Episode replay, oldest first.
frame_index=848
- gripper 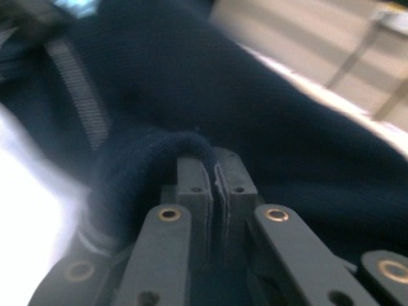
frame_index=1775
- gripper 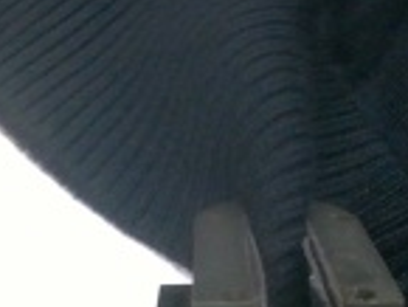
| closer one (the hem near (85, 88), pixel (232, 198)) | Pixel (232, 198) |
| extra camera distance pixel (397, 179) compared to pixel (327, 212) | 2.3 cm |
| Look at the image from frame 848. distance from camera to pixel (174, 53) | 14.0 cm |
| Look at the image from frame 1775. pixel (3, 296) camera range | 13.2 cm |
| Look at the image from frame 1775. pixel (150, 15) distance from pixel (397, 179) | 7.2 cm |
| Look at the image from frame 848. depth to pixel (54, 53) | 16.2 cm |
